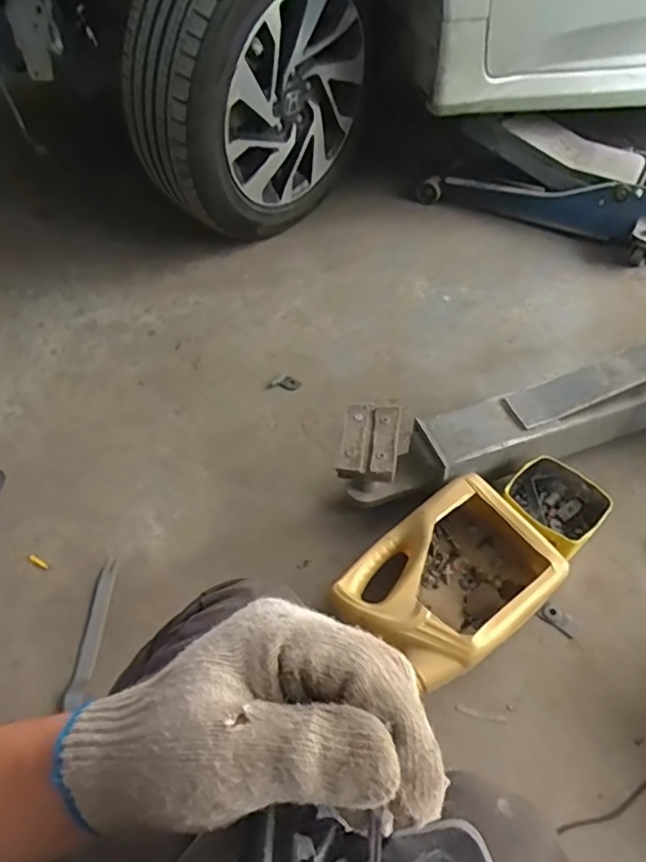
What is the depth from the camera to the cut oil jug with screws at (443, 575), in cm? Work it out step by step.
Edges: (387, 643), (521, 515)
Real size across the view ≈ 26.5 cm
Apparent size = sqrt((521 - 387)^2 + (643 - 515)^2) = 185 px
Focal length ≈ 550 px
Depth = focal length * real size / apparent size = 550 * 26.5 / 185 = 78.8 cm
